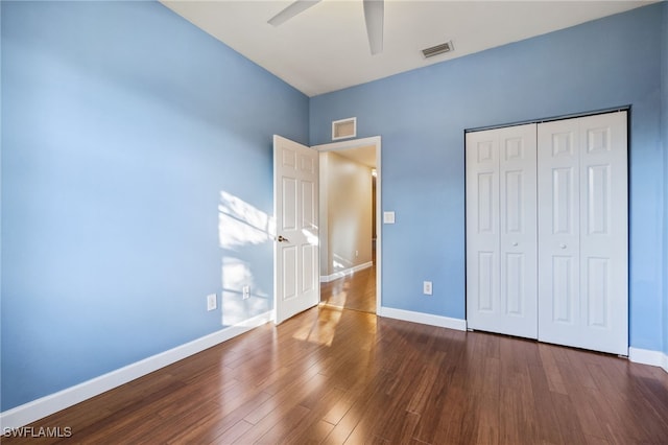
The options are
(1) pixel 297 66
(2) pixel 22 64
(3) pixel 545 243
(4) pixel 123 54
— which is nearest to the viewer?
(2) pixel 22 64

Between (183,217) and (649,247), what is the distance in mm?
3774

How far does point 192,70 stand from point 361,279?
4.14 metres

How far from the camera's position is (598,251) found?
238 centimetres

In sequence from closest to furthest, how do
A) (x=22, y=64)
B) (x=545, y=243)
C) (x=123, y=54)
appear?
(x=22, y=64), (x=123, y=54), (x=545, y=243)

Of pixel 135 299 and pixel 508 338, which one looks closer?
pixel 135 299

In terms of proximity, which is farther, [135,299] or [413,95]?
[413,95]

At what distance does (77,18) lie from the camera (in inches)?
68.5

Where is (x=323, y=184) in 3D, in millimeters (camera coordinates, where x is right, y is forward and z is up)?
(-204, 5180, 711)

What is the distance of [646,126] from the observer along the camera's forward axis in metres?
2.21

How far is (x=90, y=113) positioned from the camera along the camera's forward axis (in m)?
1.79

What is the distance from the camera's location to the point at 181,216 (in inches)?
90.3

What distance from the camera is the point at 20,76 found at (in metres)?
1.53

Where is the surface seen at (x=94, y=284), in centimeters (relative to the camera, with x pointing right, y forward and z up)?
(-156, 180, -40)

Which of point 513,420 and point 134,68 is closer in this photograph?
point 513,420

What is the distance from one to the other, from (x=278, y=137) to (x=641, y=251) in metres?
3.41

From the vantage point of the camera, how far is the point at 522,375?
2.04m

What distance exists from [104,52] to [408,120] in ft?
8.97

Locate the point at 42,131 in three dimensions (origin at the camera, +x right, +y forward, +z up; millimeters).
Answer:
(-1679, 1598, 526)

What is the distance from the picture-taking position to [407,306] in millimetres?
3180

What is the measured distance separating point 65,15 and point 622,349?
4678 millimetres

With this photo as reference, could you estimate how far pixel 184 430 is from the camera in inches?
59.6

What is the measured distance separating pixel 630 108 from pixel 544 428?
8.37 feet
